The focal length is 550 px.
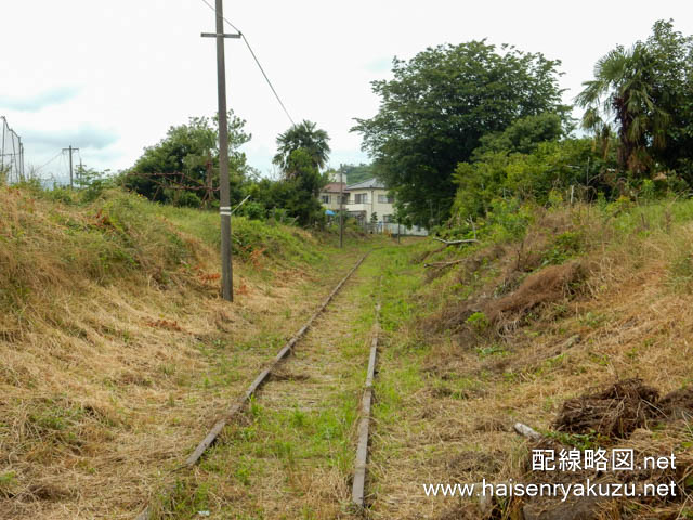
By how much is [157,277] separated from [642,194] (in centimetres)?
1061

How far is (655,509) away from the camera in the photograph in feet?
9.36

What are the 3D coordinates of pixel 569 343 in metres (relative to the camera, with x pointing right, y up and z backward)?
(2.66, -1.00, -6.62)

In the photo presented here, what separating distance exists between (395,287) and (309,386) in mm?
9480

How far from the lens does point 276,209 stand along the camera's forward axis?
35.2 meters

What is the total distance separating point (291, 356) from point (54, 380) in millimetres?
3531

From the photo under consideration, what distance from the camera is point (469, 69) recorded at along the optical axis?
32.9 metres

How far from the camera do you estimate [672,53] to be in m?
14.7

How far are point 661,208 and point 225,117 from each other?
8881 millimetres

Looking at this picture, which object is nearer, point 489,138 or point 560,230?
point 560,230

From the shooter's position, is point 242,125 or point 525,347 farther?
point 242,125

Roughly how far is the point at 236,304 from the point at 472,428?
8147mm

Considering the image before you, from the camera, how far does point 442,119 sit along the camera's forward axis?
109 ft

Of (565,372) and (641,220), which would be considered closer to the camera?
(565,372)

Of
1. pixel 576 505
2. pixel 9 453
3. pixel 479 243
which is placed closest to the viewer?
pixel 576 505

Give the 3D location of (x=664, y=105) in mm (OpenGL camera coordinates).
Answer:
(8242, 4001, -14336)

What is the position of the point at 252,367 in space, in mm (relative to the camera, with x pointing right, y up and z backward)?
(-1317, -1515, -7773)

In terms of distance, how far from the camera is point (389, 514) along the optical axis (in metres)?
3.85

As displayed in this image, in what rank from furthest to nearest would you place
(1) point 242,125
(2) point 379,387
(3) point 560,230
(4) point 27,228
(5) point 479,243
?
(1) point 242,125, (5) point 479,243, (3) point 560,230, (4) point 27,228, (2) point 379,387

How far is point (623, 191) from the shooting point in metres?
13.6

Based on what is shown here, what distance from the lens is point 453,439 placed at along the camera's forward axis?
5.09 m

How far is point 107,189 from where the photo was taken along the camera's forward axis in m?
13.4

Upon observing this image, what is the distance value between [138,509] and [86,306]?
5153 mm
